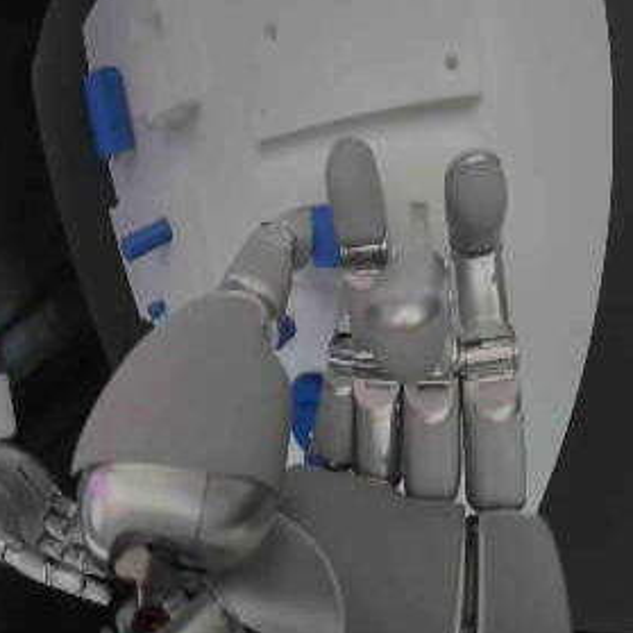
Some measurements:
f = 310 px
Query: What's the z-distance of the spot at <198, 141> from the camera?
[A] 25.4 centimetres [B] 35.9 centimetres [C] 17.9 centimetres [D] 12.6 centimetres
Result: [C]
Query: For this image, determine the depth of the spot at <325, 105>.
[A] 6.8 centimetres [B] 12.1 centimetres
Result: [B]
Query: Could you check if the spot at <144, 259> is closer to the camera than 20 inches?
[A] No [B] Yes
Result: [B]
